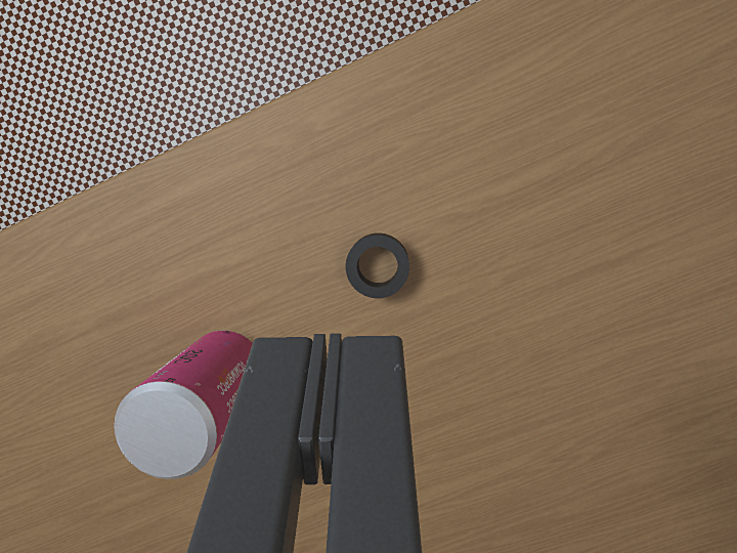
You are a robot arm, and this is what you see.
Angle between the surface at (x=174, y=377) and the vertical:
0 deg
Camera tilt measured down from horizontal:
79 deg
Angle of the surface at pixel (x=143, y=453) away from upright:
90 deg
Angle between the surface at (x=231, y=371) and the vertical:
0 deg
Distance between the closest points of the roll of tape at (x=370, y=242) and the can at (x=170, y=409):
10.0 cm
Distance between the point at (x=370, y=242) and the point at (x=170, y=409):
18.1 cm
